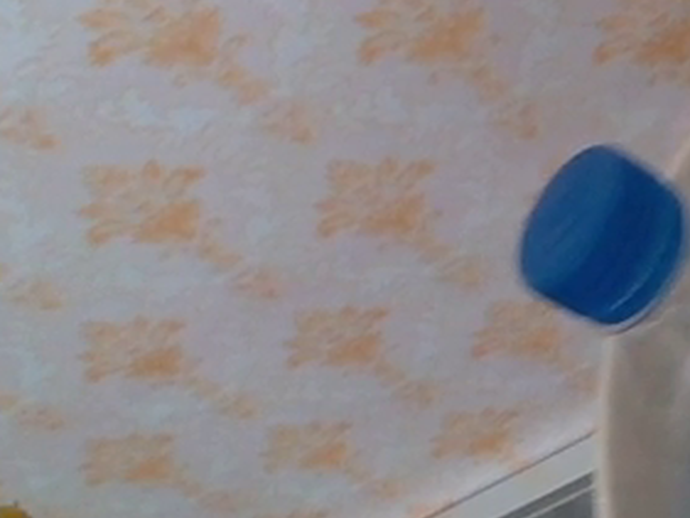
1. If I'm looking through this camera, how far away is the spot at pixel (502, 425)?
The camera is 55.8 centimetres from the spot at pixel (502, 425).
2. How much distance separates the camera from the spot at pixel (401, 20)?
Maybe 35.3 centimetres.
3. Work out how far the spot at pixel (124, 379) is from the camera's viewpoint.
49.6 centimetres, roughly.
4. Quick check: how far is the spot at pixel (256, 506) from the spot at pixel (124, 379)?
Looks like 14.2 centimetres.
